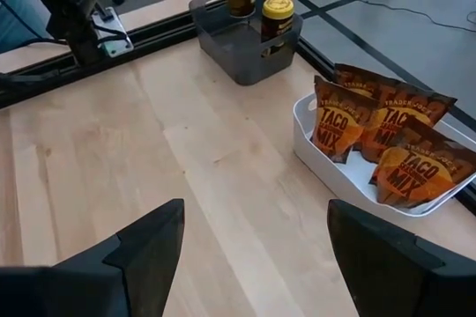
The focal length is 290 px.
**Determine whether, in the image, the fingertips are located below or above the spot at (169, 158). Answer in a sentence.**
In the image, the fingertips are below the spot at (169, 158).

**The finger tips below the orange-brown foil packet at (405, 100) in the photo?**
Yes.

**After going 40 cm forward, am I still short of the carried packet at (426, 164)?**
no

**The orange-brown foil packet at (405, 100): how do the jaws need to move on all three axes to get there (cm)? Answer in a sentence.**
You'd move 19.2 cm to the right, 0.5 cm up and 23.3 cm forward.

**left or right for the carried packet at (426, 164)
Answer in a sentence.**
I'm going with right.

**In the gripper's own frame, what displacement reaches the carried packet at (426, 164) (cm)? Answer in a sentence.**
In the gripper frame, the offset from the fingertips to the carried packet at (426, 164) is 20.0 cm to the right, 5.5 cm down and 18.5 cm forward.

